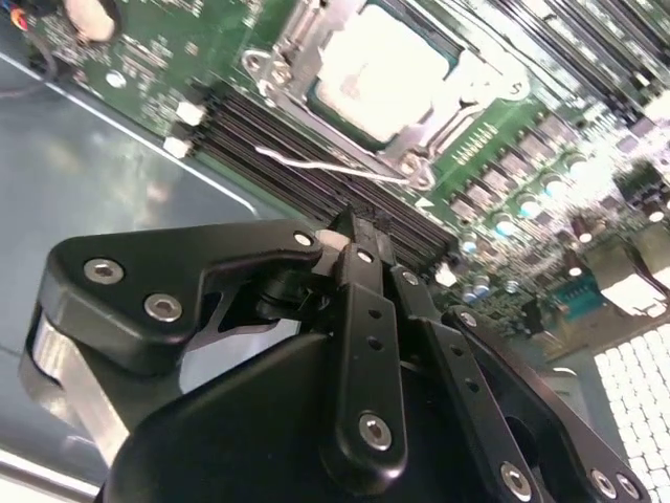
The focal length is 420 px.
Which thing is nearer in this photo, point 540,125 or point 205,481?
point 205,481

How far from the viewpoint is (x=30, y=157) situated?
0.622ft

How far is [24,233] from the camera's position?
0.25 meters

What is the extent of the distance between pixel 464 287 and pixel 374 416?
18.8cm

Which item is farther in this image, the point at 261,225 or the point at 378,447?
the point at 261,225

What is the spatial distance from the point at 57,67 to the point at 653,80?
252 mm

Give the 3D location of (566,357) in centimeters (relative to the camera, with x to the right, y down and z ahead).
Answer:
(12.4, 5.7, 21.8)

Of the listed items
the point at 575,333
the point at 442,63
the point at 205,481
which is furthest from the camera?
the point at 575,333

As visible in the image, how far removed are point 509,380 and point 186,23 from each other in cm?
17.9

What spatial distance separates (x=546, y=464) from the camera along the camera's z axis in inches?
3.38

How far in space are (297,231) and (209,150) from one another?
11.8 cm

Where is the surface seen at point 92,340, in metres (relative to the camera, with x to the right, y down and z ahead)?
(-0.039, 0.015, 0.066)

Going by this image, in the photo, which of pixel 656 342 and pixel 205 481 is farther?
pixel 656 342

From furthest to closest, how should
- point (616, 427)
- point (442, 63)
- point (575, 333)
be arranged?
point (575, 333), point (616, 427), point (442, 63)

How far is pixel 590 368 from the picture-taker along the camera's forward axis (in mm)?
204

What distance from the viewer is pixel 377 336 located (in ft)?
0.28

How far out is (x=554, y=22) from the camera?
14.8cm

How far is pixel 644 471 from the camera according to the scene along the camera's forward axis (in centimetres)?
16.4

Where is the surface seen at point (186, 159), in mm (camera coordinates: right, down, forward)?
(-75, -46, 213)

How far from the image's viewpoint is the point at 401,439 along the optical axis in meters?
0.06

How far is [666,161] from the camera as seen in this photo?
0.568ft

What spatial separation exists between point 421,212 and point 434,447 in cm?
15.4

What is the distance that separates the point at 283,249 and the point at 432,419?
0.05 meters
